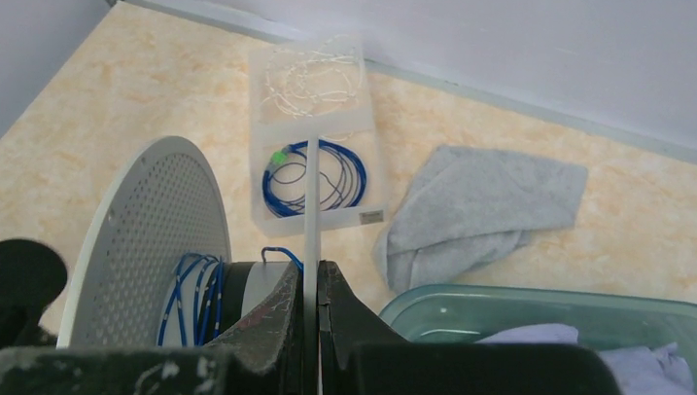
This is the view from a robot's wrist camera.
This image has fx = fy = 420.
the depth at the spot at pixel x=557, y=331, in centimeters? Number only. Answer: 43.4
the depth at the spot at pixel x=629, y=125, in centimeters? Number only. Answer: 58.8
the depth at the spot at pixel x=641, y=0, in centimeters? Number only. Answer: 44.9
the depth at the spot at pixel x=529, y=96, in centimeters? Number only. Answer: 61.7
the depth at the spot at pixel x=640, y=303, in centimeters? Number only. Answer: 40.9
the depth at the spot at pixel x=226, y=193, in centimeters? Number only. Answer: 60.4
